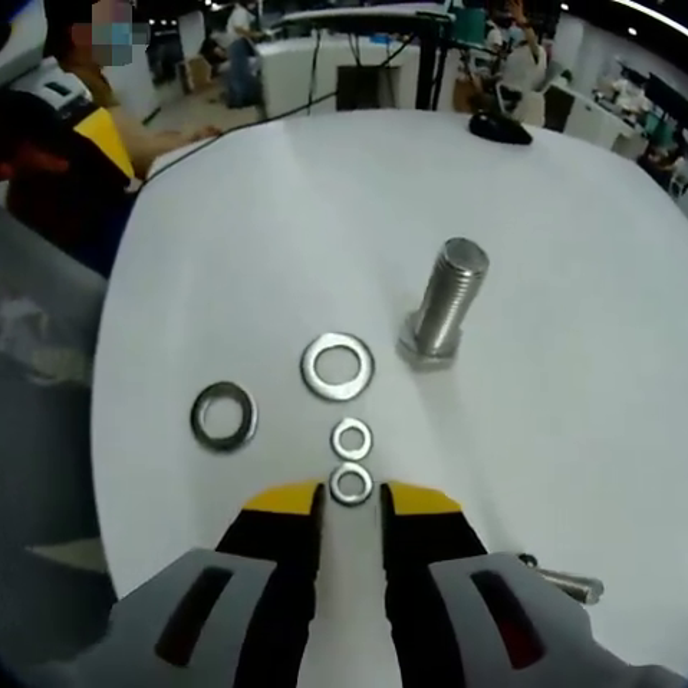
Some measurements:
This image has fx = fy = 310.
1. How broad is the small washer at (x=354, y=456), in m?
About 0.019 m.
2. How far off is the small washer at (x=354, y=456) from the large bolt at (x=431, y=333), in m?
About 0.064 m.
